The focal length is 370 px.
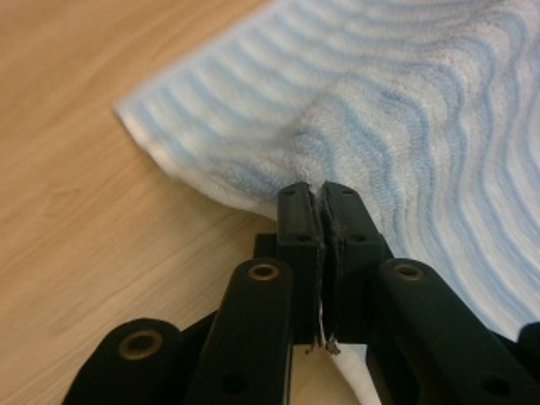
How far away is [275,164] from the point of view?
0.552 ft

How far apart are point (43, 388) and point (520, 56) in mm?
285

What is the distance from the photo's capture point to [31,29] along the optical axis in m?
0.258

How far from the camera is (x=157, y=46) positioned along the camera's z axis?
0.811 ft

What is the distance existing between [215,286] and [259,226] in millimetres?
38

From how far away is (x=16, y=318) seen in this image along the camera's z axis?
18.4 cm

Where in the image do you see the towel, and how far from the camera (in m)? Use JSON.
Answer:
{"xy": [463, 127], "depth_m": 0.178}

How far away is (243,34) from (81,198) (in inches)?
5.81

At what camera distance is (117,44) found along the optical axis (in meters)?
0.250

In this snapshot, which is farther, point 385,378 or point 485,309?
point 485,309

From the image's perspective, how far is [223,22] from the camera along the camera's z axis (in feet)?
0.829

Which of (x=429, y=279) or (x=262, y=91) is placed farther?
(x=262, y=91)

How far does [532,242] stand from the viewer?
0.185 metres

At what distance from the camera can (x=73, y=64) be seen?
24.4cm

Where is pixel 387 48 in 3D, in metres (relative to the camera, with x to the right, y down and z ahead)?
(0.077, -0.101, 0.237)

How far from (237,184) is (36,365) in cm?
12.8

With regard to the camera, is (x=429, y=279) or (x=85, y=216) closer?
(x=429, y=279)

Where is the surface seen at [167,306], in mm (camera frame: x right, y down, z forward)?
(-50, 51, 182)
